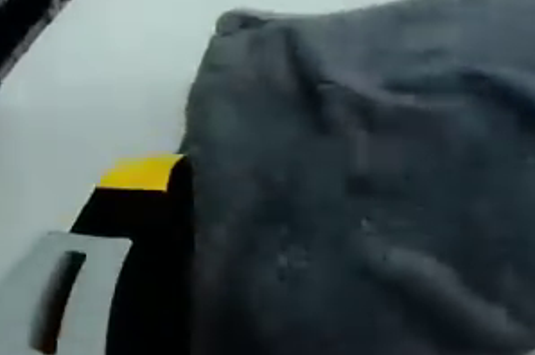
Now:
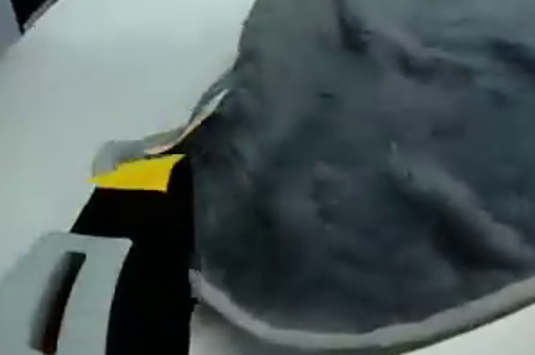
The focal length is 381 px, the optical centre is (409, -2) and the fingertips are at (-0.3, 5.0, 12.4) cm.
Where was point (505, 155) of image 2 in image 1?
[485, 216]
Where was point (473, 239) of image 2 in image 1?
[456, 322]
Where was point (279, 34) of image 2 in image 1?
[228, 96]
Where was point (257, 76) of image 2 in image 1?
[208, 151]
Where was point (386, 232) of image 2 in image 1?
[361, 324]
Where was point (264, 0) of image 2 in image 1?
[212, 55]
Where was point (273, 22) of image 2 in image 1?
[222, 81]
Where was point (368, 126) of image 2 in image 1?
[333, 201]
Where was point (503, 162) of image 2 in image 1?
[484, 225]
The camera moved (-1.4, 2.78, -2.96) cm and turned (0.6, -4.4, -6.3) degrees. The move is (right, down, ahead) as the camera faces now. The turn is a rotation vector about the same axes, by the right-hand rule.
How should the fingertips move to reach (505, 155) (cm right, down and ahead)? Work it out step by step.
Same point in image 1: (485, 216)
Lens distortion: too large to triangulate
Estimated depth: about 17.9 cm
Right of the camera: about 4.9 cm
Down from the camera: about 8.0 cm
Offset = (right, down, depth) - fingertips = (4.9, 8.0, 17.9) - (-0.3, 5.0, 12.4) = (5.2, 3.0, 5.5) cm
Would the fingertips close on that exact spot? no
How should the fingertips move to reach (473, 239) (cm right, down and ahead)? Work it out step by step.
Same point in image 1: (456, 322)
Lens distortion: too large to triangulate
Estimated depth: about 13.3 cm
Right of the camera: about 2.6 cm
Down from the camera: about 10.0 cm
Offset = (right, down, depth) - fingertips = (2.6, 10.0, 13.3) - (-0.3, 5.0, 12.4) = (2.9, 5.0, 0.9) cm
Would the fingertips close on that exact spot? no
